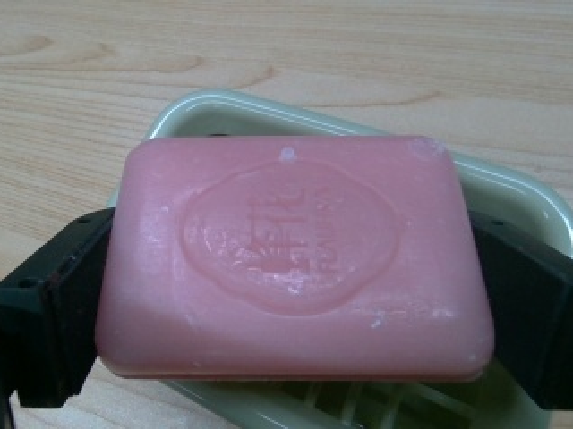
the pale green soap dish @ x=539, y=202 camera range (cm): 10.0
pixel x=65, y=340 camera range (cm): 6.4
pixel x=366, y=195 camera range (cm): 7.9
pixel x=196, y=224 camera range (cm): 7.5
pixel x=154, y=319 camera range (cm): 6.9
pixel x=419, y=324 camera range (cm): 7.0
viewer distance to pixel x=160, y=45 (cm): 17.5
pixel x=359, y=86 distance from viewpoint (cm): 15.6
